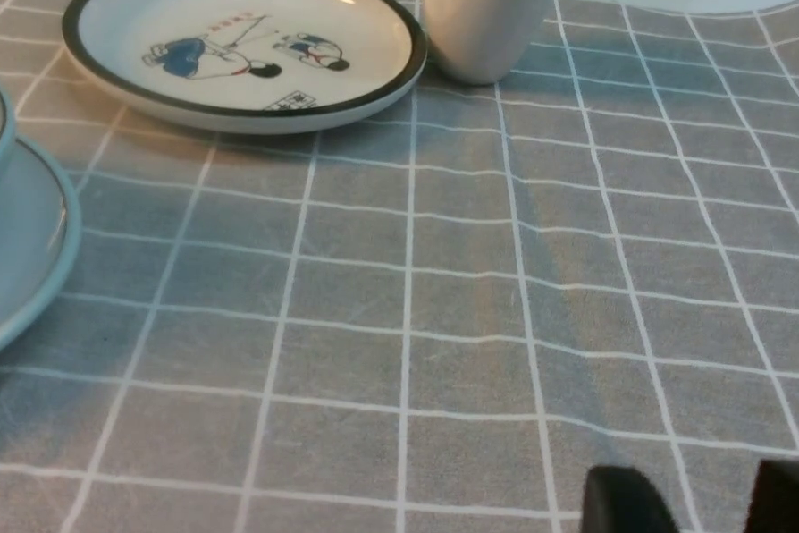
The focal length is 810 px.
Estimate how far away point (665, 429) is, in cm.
29.7
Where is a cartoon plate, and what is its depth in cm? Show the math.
Position in the image: (251, 54)
Edges: (71, 54), (426, 54)
Size in pixels = 426 - 71 = 355 px
Physical size: about 18.0 cm
Depth = focal length * physical size / size in pixels = 810 * 18.0 / 355 = 41.1 cm
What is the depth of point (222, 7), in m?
0.49
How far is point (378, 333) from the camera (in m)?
0.32
